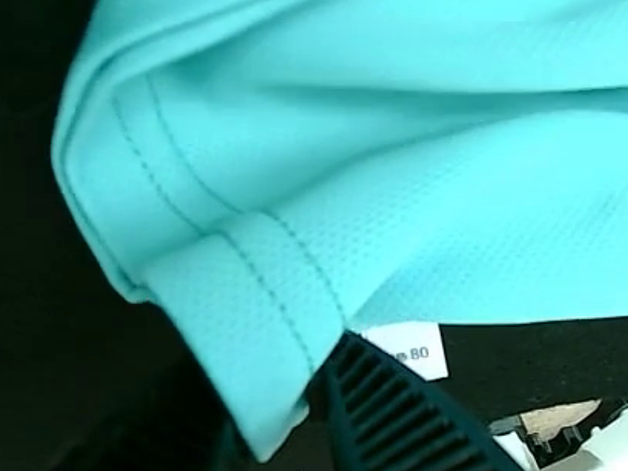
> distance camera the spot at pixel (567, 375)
About 21.1 cm from the camera.
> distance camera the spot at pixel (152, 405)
About 10.3 cm from the camera.
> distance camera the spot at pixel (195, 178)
About 12.2 cm from the camera.
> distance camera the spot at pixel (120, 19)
About 10.2 cm from the camera.
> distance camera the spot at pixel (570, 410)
About 23.1 cm from the camera.
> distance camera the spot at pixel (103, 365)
About 17.5 cm from the camera.
